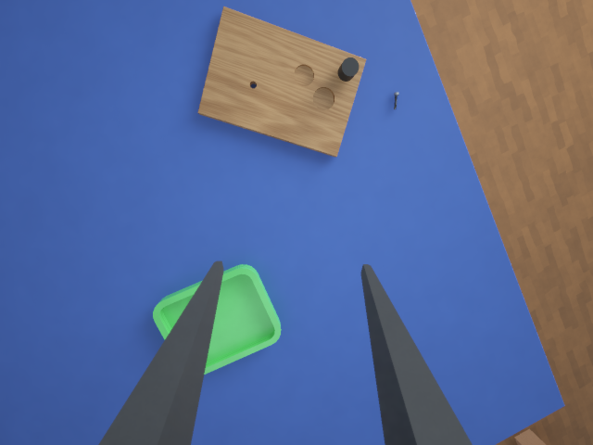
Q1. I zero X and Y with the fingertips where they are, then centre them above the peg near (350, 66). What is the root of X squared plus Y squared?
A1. ~17.6cm

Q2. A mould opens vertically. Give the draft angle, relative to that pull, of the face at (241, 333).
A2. ~90°

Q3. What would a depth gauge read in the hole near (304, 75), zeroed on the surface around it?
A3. ~0.4cm

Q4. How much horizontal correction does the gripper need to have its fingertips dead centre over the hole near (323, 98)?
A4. ~13.9cm

